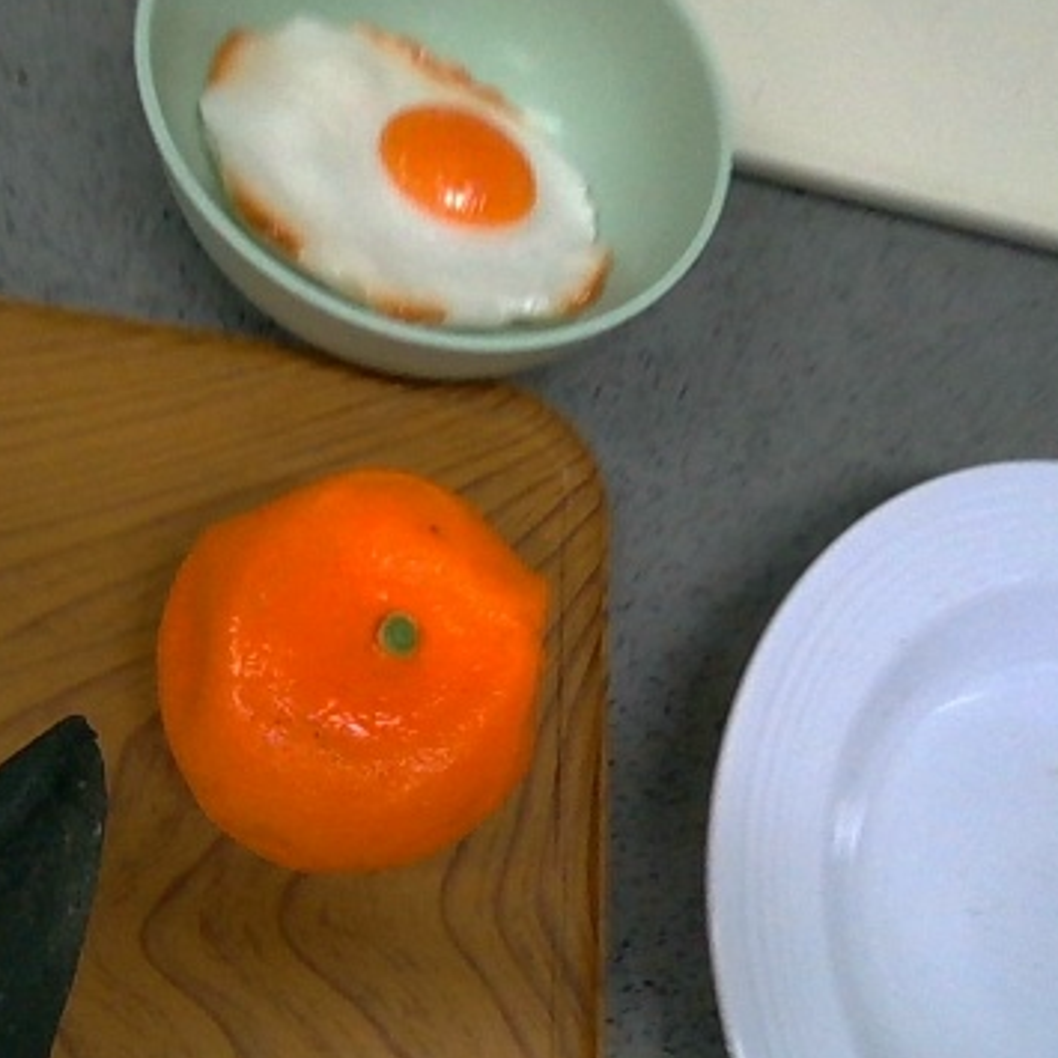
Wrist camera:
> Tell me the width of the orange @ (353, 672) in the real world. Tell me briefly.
A gripper closing on the orange @ (353, 672) needs an opening of about 3 inches.
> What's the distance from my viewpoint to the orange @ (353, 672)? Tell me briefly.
Relative to the camera, the orange @ (353, 672) sits at a depth of 8 inches.
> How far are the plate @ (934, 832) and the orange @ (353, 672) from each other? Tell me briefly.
The actual distance between the plate @ (934, 832) and the orange @ (353, 672) is close to 7 inches.
